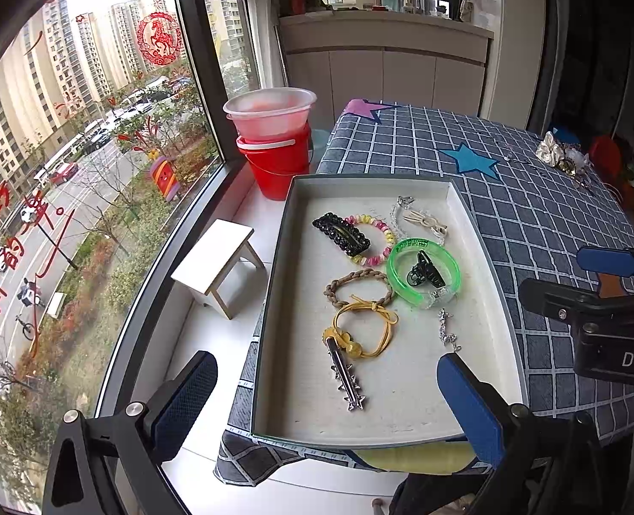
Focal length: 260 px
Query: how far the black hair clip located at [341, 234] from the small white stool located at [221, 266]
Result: Approximately 594 millimetres.
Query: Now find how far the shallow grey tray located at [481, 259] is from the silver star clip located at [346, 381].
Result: Just about 179 millimetres.
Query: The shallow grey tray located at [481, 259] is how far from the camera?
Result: I'd estimate 231 millimetres.
